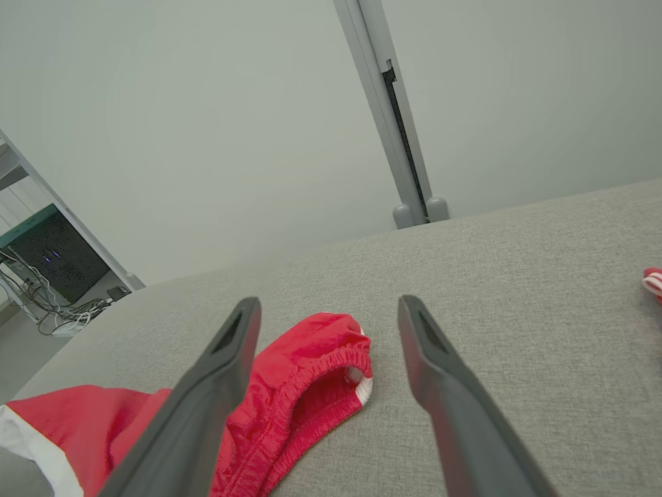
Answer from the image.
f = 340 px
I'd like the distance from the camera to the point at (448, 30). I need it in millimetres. approximately 506 mm
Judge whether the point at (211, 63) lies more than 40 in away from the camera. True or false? false
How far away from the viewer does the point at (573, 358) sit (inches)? approximately 7 in
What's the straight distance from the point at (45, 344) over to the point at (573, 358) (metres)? approximately 1.83 m
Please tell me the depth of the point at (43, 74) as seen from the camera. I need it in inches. approximately 28 in
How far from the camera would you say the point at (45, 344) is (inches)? approximately 54 in
